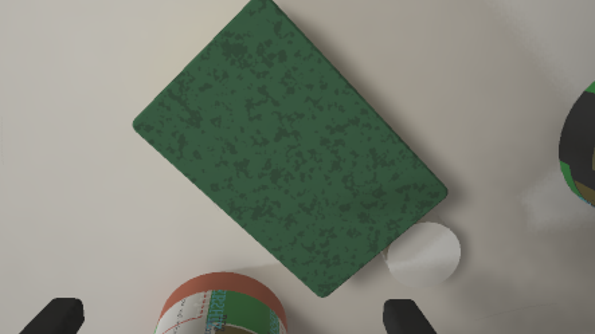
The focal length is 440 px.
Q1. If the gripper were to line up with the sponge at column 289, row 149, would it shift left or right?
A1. right

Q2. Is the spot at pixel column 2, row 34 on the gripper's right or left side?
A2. left

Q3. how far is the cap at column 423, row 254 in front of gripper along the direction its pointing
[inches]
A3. 2.4

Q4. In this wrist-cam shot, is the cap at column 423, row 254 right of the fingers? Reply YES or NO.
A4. YES

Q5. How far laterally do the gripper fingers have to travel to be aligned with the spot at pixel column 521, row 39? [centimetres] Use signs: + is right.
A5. 12.2

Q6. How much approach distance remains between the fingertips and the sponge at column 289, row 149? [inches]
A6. 1.6

